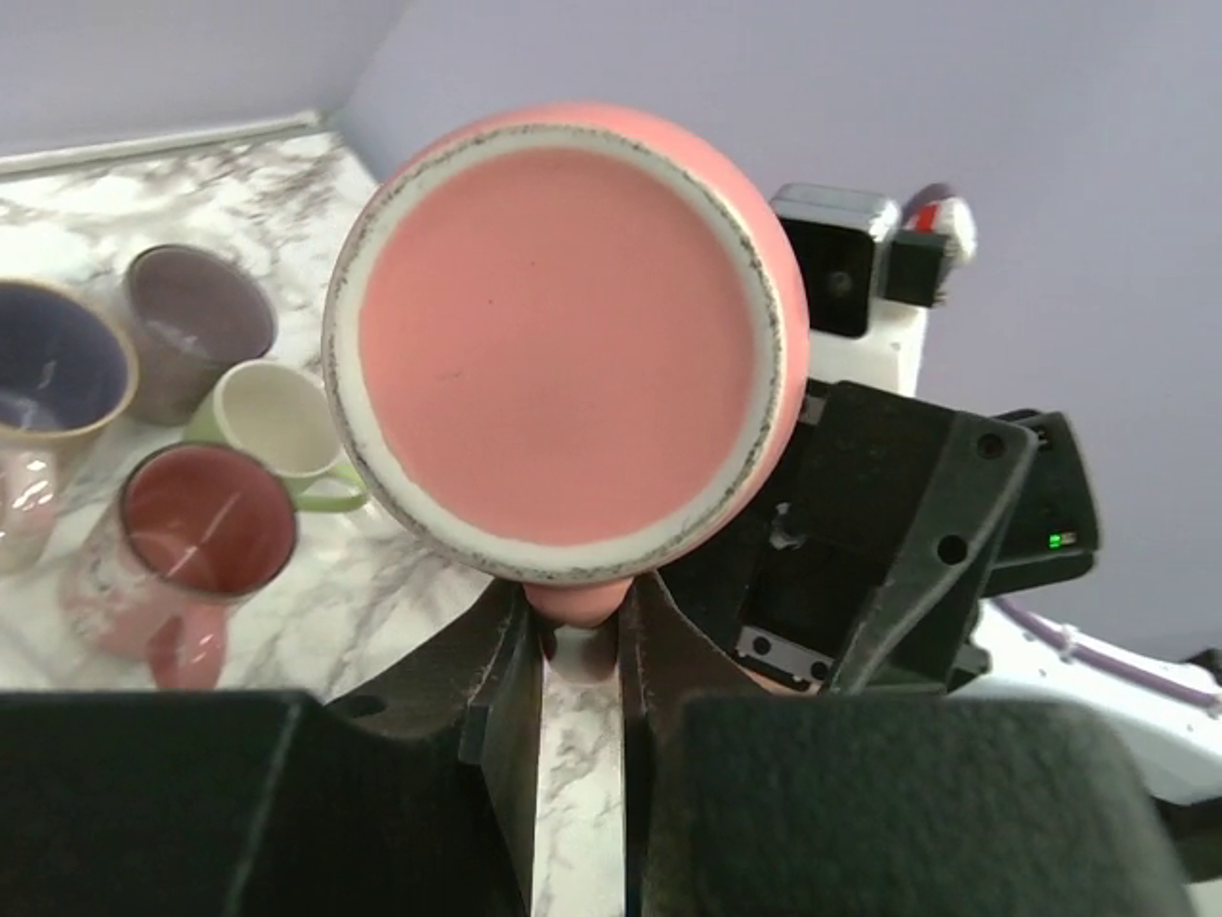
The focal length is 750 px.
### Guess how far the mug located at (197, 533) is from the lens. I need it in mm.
412 millimetres.

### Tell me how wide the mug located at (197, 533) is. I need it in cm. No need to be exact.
8 centimetres.

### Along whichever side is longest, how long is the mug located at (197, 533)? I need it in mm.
133 millimetres.

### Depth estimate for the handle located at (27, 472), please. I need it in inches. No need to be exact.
14 inches.

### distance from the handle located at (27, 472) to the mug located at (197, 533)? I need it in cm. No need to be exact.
9 centimetres.

